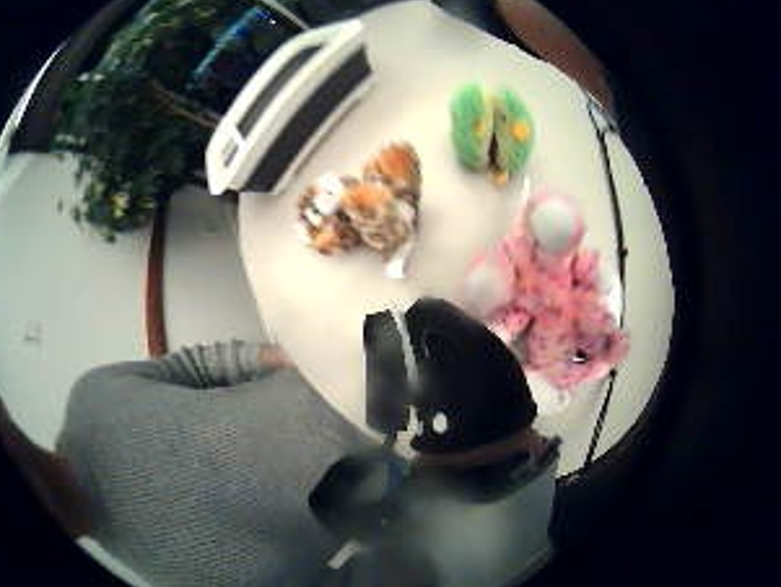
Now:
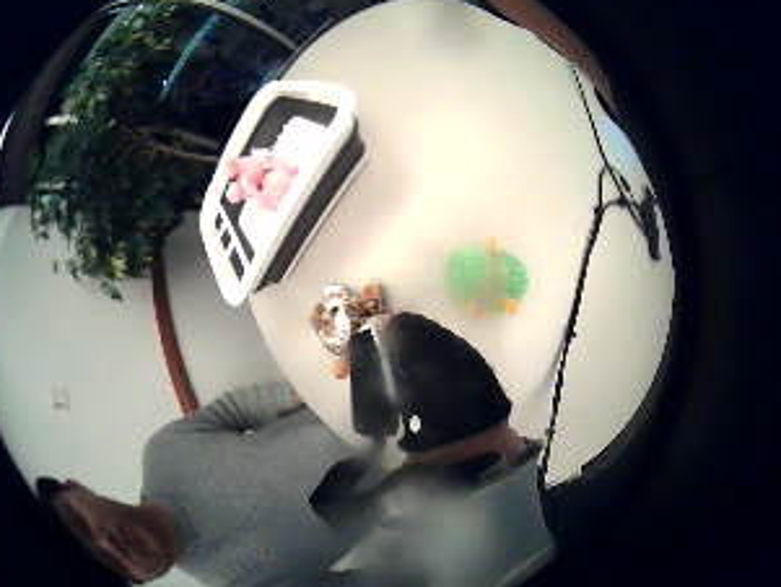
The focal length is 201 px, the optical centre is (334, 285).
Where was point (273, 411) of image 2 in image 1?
[239, 361]
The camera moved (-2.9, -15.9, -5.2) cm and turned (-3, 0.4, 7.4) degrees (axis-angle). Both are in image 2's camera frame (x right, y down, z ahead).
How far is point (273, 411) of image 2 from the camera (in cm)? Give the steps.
Match in image 1: (239, 361)
Lens distortion: too large to triangulate
Estimated depth ≈ 45.6 cm
